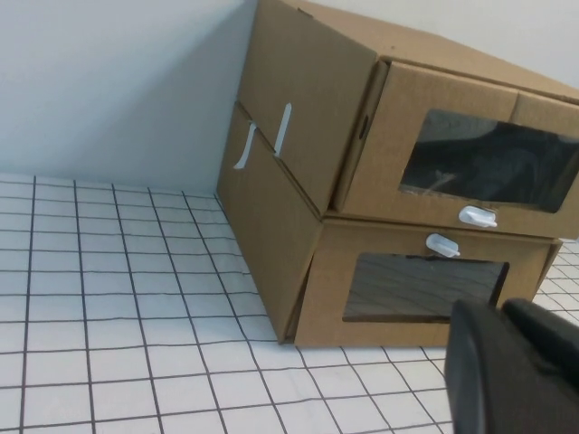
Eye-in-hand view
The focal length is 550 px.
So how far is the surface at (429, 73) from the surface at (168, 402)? 31.8cm
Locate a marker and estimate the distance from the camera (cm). not in the image
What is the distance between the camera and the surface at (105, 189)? 70.8cm
